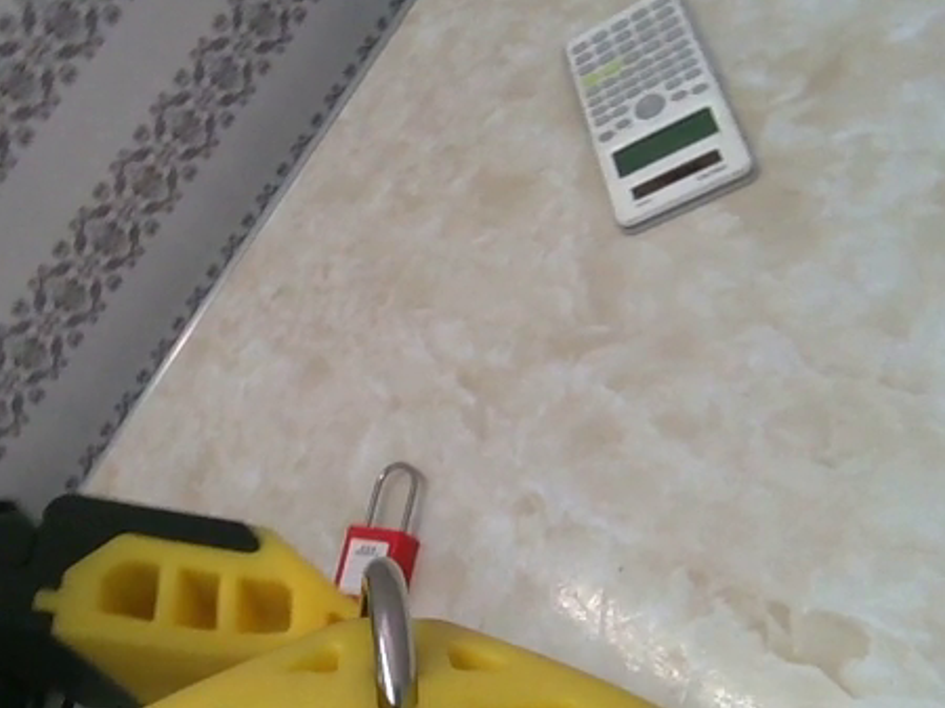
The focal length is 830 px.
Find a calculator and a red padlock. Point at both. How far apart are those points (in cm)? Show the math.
Calculator: pixel (668, 143), depth ≈ 47.4 cm
Red padlock: pixel (370, 540), depth ≈ 46.4 cm
Difference across the image ≈ 28.3 cm
Depth difference = 47.4 − 46.4 = 1.0 cm
Distance = √(difference across the image² + depth difference²) = √(28.3² + 1.0²) = 28.3 cm
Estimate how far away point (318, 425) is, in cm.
55.9
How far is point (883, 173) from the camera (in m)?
0.406
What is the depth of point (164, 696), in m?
0.165
